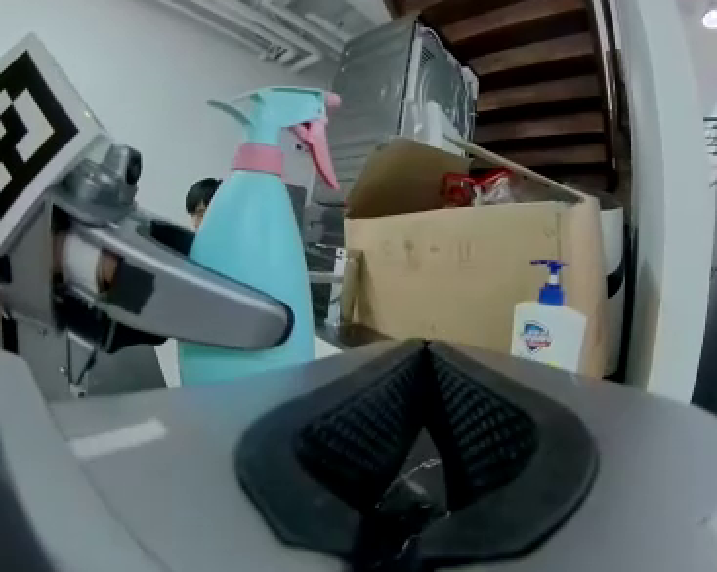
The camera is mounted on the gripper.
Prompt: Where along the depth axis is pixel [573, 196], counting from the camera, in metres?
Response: About 0.321 metres.

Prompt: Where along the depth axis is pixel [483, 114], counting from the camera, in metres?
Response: About 1.776 metres.

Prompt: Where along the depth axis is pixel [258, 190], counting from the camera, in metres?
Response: About 0.156 metres.

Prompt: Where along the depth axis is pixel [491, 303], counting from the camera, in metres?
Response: About 0.434 metres.

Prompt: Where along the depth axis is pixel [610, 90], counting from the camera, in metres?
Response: About 1.046 metres.

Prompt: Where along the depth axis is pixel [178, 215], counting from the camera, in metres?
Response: About 2.210 metres.

